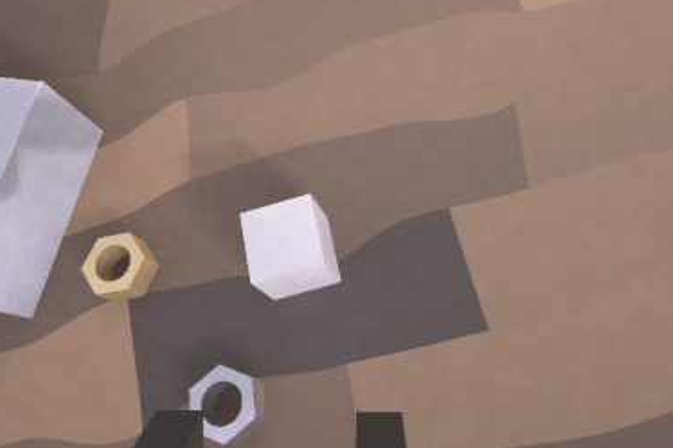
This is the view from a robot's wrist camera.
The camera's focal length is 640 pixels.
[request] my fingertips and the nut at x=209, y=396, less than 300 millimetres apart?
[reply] yes
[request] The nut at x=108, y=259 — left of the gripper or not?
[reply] yes
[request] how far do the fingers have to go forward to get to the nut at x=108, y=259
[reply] 14.4 centimetres
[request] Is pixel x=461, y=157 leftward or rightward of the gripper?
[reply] right
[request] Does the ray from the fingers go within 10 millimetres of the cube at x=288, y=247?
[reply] no
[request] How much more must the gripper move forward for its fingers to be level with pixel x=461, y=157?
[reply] 14.3 centimetres
